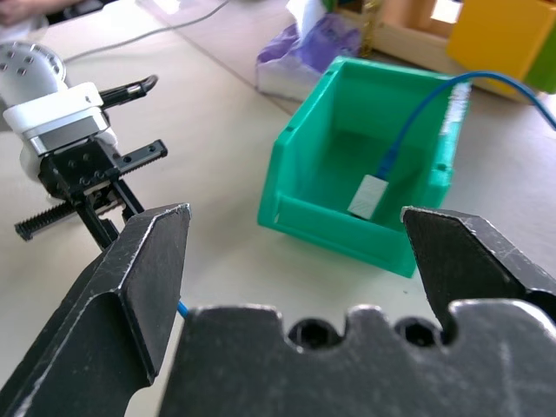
- How far is the point at <138, 321> to the point at <342, 271>, in mm? Tell me briefly.
- Roughly 208 millimeters.
- Between the point at <518, 264> and the point at <197, 47>, which is at greater depth? Tell me briefly.
- Probably the point at <197, 47>.
- Tell me the distance from the viewpoint to the point at <342, 271>. Use mm. Tell me briefly.
- Its depth is about 255 millimeters.
